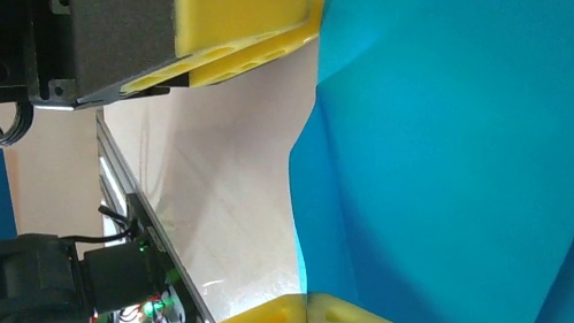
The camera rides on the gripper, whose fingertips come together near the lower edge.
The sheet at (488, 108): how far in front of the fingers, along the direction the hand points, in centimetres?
3.8 centimetres
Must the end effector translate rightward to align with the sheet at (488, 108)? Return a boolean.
True
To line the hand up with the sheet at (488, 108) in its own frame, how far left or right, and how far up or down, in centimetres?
4.5 centimetres right and 3.2 centimetres up
